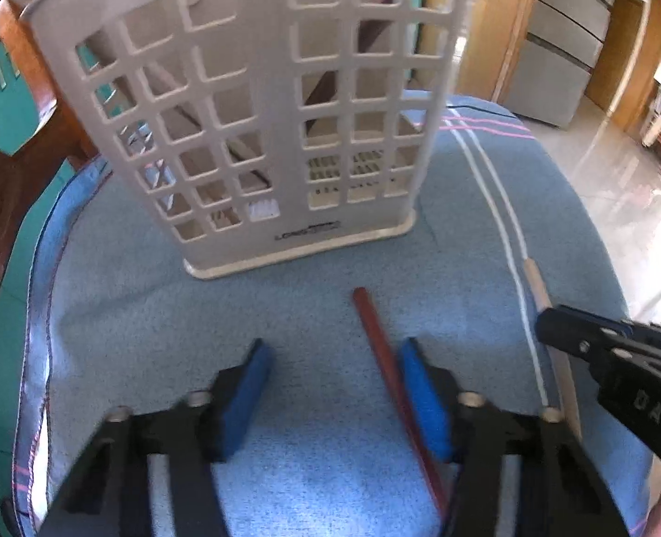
**At what distance from the camera does the surface at [562, 256] appear?**
0.148 m.

**I want to know how far the pale chopstick at [534, 280] is from the surface at [415, 106]. Not visible? Then just say "None".**
0.123 m.

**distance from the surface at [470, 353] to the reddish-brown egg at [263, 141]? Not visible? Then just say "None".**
None

**Point to a blue cloth, then give the depth in m. Not visible? Then just say "None".**
[299, 485], 0.098 m

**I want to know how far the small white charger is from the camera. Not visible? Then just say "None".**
None

**Is the surface at [236, 393] more remote from the camera than the surface at [494, 291]?**
Nope.

